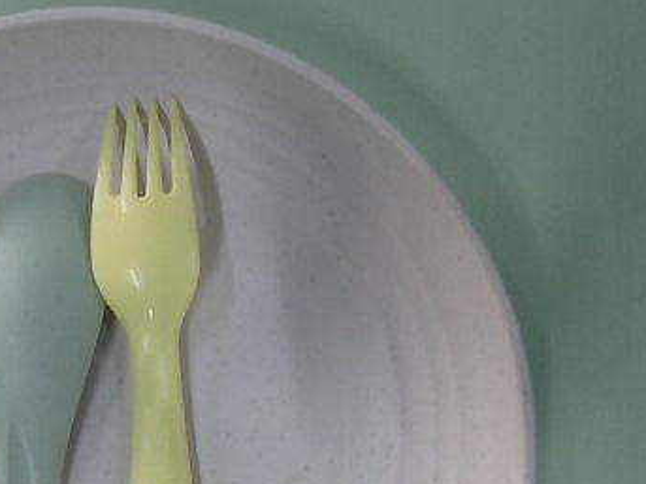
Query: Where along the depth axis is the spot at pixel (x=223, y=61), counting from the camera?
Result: 200 mm
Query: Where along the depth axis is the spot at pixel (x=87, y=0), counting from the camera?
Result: 222 mm
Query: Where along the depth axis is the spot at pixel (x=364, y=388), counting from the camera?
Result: 220 mm
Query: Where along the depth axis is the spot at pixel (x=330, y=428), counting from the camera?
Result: 220 mm
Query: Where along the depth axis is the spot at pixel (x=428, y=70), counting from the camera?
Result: 225 mm
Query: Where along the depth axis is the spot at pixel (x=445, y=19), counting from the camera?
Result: 225 mm
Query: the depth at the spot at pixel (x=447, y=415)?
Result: 214 mm
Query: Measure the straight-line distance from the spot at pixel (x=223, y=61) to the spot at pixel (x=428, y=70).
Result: 55 mm
